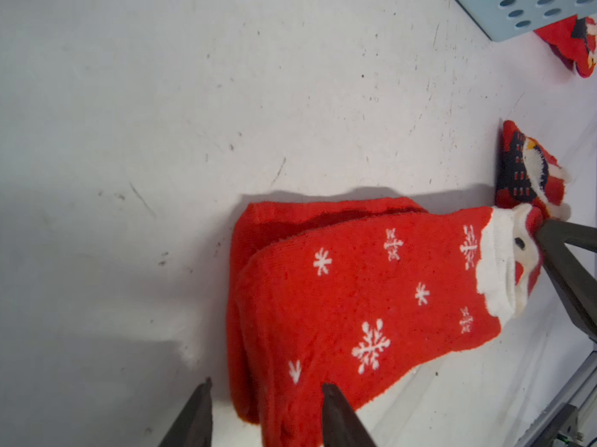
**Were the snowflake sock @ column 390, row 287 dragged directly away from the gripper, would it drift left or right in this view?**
right

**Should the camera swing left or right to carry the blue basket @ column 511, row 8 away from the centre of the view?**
left

